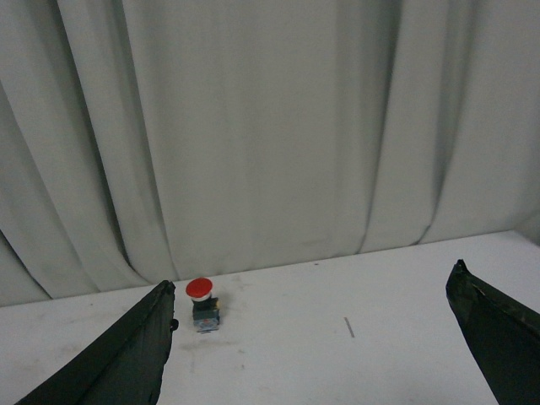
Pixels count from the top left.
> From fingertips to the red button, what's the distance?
The gap is 398 millimeters.
